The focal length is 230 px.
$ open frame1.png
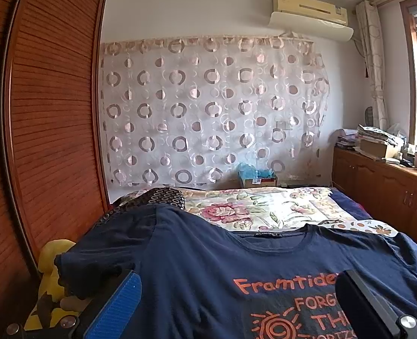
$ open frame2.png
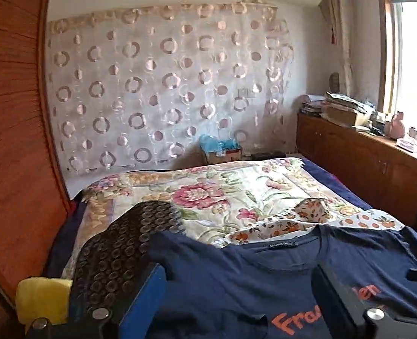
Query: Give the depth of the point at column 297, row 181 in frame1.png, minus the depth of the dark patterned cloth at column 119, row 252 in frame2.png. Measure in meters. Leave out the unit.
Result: 1.946
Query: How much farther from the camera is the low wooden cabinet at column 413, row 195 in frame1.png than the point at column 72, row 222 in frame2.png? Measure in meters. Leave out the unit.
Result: 0.216
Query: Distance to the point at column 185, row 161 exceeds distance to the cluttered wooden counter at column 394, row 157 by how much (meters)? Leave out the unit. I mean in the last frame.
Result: 0.911
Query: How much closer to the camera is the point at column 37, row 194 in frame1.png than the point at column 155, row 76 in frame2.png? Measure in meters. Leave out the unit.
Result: 1.152
